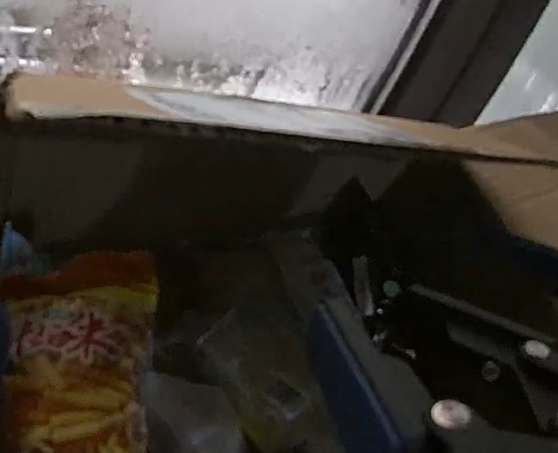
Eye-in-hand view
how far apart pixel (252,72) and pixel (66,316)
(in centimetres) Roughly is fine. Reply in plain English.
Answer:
Pixel (252,72) and pixel (66,316) sit about 25 cm from each other.
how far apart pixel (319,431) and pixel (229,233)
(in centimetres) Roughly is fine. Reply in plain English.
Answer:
Pixel (319,431) and pixel (229,233) sit about 14 cm from each other.
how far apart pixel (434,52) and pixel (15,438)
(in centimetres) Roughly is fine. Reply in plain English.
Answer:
Pixel (434,52) and pixel (15,438) sit about 37 cm from each other.
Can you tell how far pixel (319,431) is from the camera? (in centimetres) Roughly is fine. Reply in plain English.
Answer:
The distance between the lens and pixel (319,431) is 25 cm.
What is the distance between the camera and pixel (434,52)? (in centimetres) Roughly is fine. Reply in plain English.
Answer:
Pixel (434,52) is at a depth of 38 cm.
